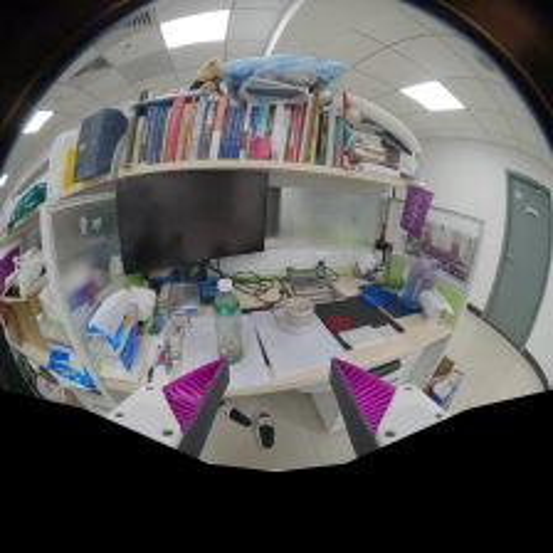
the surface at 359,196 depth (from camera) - 96.0 cm
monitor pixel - 193,218
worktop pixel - 297,378
